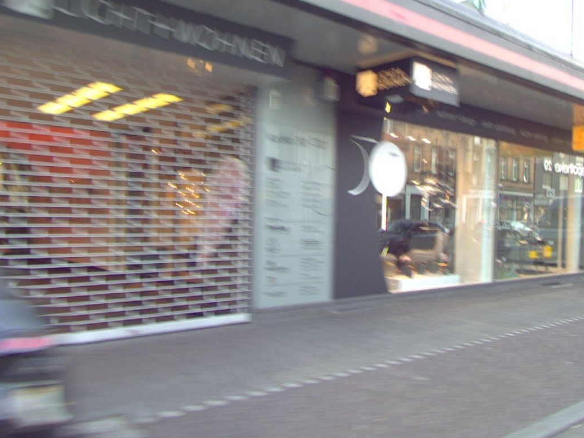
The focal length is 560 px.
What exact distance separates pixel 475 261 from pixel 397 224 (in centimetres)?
576

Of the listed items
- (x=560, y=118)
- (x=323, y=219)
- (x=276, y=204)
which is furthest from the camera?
(x=560, y=118)

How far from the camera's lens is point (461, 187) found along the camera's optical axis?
1159 centimetres

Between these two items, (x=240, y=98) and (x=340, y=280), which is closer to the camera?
(x=240, y=98)

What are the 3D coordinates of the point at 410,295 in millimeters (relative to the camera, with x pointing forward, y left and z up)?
(9439, -2005, -1242)

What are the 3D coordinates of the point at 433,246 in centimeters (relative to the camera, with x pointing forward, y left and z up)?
(1258, -318, -59)

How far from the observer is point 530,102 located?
10401 millimetres

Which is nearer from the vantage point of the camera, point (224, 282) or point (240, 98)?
point (224, 282)

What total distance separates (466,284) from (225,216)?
5347mm

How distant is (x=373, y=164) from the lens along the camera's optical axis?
8.82 metres

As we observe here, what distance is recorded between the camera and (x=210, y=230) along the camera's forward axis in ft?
25.7

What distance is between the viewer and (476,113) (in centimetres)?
1054

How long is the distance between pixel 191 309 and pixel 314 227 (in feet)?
6.67

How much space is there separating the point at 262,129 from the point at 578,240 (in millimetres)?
13691

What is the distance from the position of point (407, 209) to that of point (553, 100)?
752 cm

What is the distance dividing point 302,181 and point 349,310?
196 centimetres

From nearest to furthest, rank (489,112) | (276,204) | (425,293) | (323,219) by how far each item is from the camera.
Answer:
(276,204) → (323,219) → (425,293) → (489,112)

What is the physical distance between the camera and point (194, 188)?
6.79 m

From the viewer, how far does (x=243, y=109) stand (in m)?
7.31

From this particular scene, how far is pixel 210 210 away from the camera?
7.18m

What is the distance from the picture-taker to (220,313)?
7.72 meters

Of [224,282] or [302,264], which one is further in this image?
[302,264]

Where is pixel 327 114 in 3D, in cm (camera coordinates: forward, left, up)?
(812, -51, 145)
